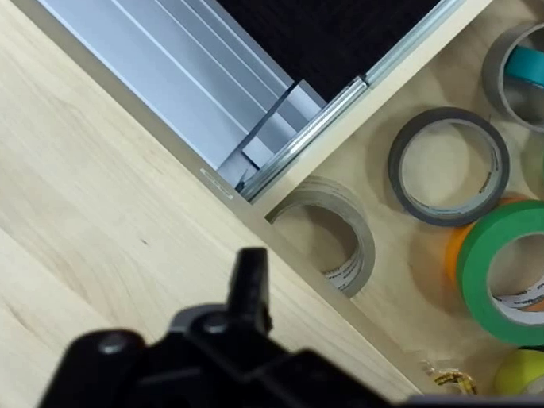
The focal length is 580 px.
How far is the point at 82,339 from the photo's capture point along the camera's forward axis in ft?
0.365

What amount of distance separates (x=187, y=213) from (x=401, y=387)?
174 mm

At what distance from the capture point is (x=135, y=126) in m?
0.339

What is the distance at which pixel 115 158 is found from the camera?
13.59 inches

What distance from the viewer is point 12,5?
1.072ft

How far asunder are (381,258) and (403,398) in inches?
6.24

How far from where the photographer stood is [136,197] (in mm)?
351

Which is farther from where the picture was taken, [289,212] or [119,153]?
[289,212]

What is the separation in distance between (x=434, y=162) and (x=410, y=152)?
0.022m

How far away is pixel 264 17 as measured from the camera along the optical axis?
1.152 meters

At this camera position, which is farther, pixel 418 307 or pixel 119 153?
pixel 418 307

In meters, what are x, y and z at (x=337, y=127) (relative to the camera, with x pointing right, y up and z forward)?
(0.046, 0.054, 0.407)

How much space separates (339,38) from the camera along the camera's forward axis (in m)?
1.147

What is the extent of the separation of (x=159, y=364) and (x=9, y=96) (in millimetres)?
276

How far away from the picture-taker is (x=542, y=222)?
1.423ft

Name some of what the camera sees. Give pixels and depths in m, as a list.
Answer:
- countertop [18, 178]: 0.355 m
- green tape roll [525, 273]: 0.496 m

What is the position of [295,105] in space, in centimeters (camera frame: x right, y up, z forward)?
(3.5, 14.0, 83.2)

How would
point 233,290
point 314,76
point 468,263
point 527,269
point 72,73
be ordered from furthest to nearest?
point 314,76 → point 527,269 → point 468,263 → point 72,73 → point 233,290
